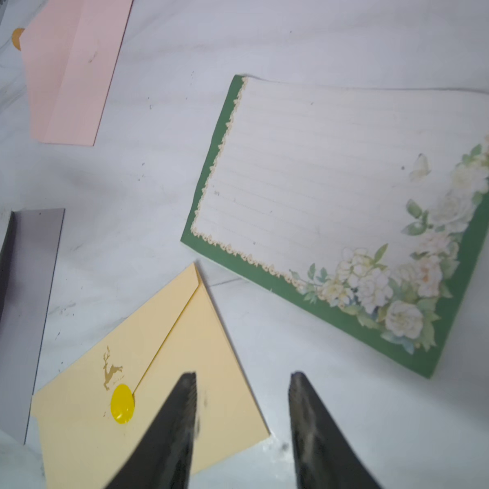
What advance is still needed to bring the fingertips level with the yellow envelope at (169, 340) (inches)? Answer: 3.3 inches
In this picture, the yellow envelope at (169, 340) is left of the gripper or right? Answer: left
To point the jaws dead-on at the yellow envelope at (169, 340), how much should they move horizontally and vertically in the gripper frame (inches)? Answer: left: 2.1 inches, then down: 2.6 inches
